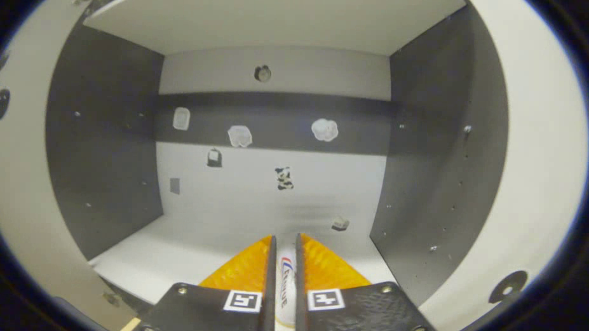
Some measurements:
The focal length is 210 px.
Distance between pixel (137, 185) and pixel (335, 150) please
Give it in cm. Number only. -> 40.1
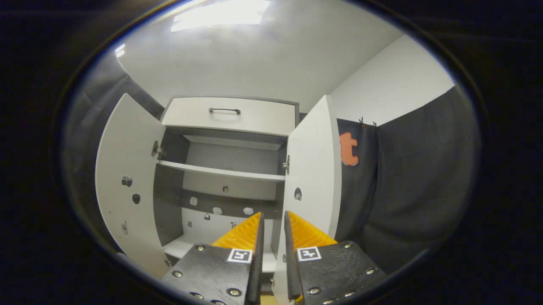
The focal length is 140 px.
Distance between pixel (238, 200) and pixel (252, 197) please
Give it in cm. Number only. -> 7.1
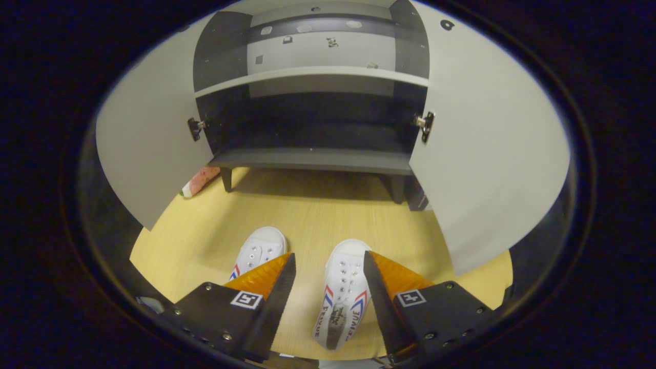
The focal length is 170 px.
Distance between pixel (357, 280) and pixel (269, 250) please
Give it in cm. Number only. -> 14.1
